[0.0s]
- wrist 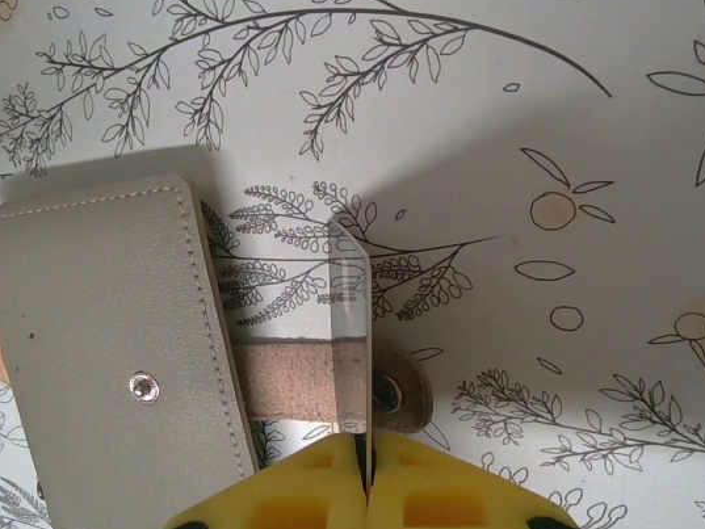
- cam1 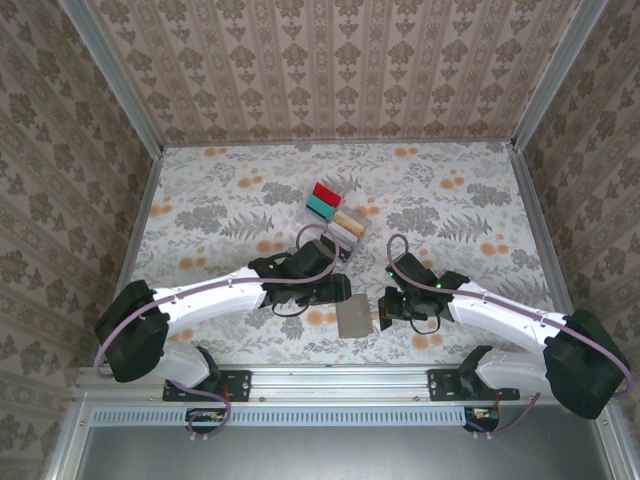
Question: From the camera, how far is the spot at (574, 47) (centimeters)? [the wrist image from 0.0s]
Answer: 9.4 centimetres.

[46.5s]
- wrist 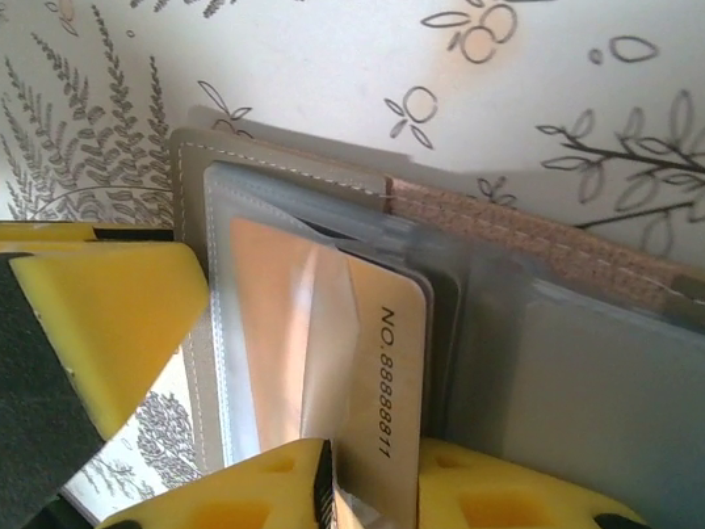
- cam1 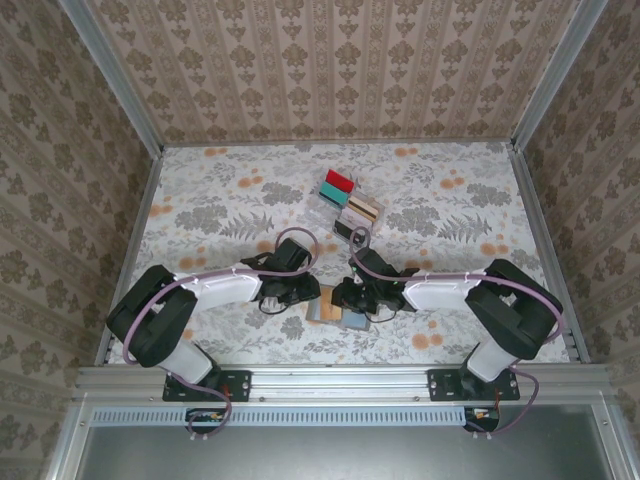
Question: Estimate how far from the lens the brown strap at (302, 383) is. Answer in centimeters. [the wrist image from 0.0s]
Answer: 13.1 centimetres.

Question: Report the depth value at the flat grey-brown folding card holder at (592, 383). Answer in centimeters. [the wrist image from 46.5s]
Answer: 6.8 centimetres.

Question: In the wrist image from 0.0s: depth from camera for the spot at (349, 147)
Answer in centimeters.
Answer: 11.4 centimetres.

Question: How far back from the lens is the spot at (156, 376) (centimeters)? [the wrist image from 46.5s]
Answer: 10.1 centimetres.

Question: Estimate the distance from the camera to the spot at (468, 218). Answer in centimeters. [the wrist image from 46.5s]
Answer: 7.9 centimetres.

